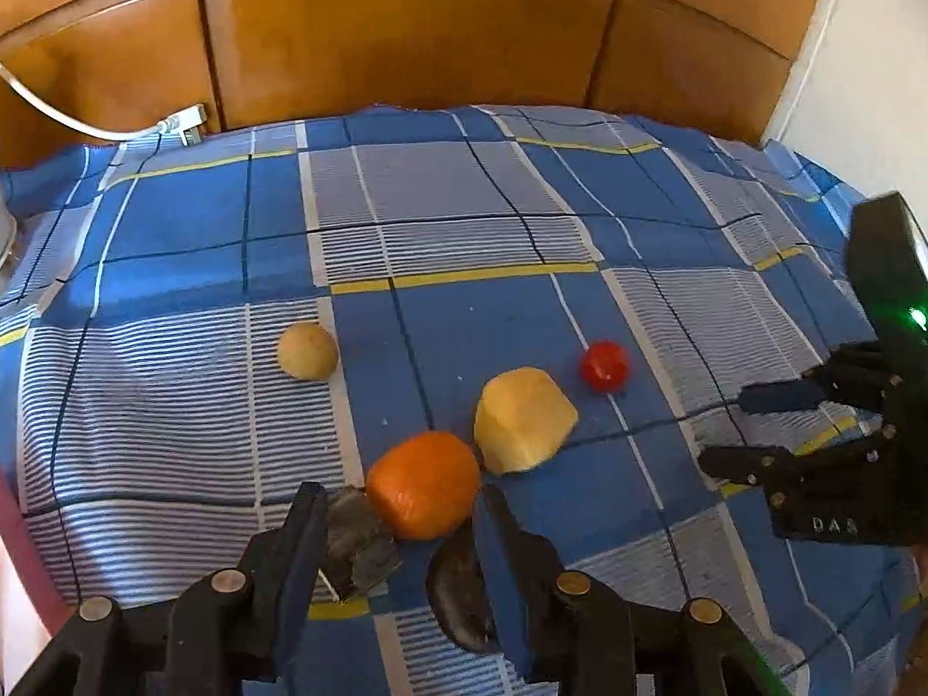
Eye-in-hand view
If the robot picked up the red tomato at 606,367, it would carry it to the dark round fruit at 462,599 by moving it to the left in the frame.
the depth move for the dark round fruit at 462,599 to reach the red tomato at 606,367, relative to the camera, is farther
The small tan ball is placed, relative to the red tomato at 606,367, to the left in this shot.
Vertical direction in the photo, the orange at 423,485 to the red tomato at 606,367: up.
